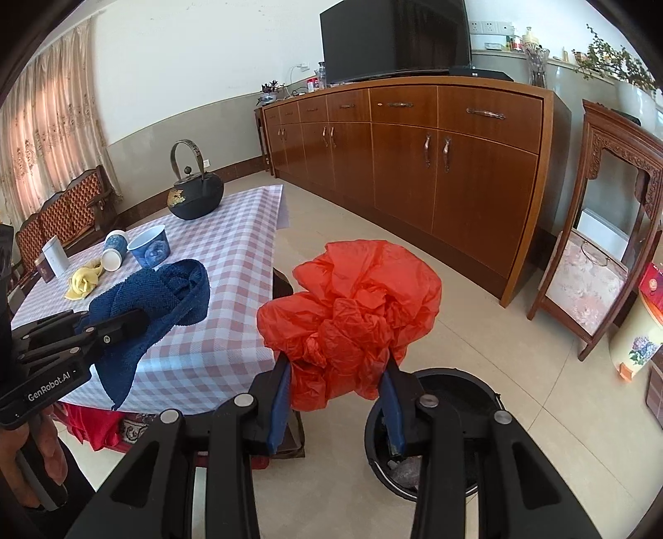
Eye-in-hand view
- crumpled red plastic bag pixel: 352,307
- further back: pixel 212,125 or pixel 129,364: Pixel 212,125.
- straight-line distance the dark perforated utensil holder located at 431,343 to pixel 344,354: Not found.
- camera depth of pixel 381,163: 107 cm.
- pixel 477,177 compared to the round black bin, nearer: The round black bin.
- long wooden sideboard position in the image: 435,166
